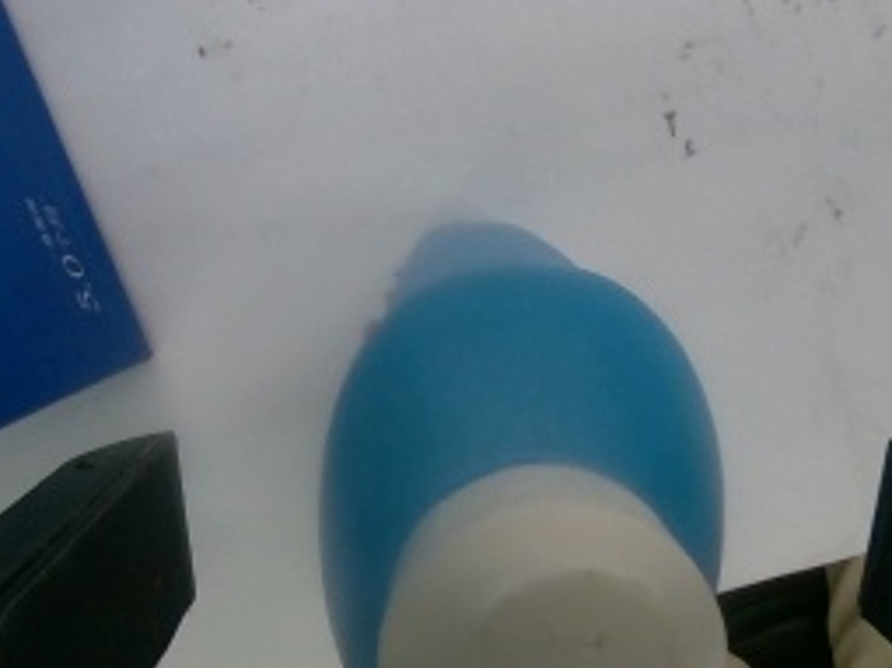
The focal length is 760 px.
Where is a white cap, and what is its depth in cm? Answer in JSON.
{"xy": [554, 631], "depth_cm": 6.3}
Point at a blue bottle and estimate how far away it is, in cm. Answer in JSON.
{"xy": [522, 508], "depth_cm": 6.9}
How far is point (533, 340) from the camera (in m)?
0.09
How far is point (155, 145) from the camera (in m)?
0.23
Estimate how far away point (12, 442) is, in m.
0.25
